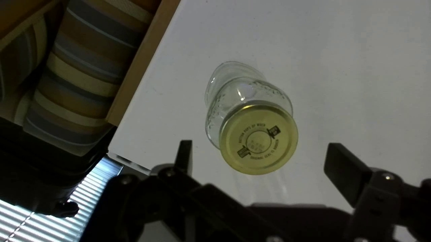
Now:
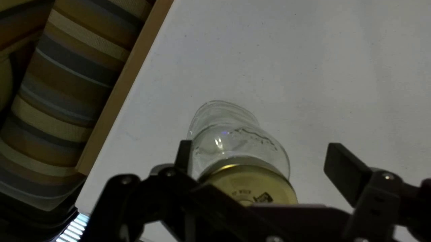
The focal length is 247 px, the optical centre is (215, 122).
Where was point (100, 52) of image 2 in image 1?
[126, 15]
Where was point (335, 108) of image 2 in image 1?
[334, 70]
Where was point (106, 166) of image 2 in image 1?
[134, 119]
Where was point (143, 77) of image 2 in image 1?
[168, 39]
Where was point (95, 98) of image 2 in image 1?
[121, 57]
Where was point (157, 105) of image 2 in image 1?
[179, 64]
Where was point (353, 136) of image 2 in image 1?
[347, 96]
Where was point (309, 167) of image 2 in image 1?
[307, 122]
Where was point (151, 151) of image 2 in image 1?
[173, 104]
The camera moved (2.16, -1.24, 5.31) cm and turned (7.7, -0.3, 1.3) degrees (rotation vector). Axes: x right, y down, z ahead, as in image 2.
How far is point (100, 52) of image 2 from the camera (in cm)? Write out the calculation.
Same point in image 1: (126, 15)
Lens distortion: small
Corrected for the turn = (126, 15) rotated by (-7.7, 0.3, -1.3) degrees = (130, 55)
Parallax in x = 130 - 100 = 30 px
Pixels from centre = 130 - 215 = -85 px
Depth = (focal length · move right - pixels from centre · move ahead) / parallax = (247 · 2.16 - (-85) · 5.31) / 30 = (533.52 - (-451.35)) / 30 = 984.87 / 30 = 32.8 cm
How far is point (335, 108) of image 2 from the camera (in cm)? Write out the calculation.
Same point in image 1: (334, 70)
Lens distortion: small
Corrected for the turn = (334, 70) rotated by (-7.7, 0.3, -1.3) degrees = (332, 101)
Parallax in y = 101 - 108 = -7 px, too small to triangulate
Depth by eye ≈ 31.5 cm
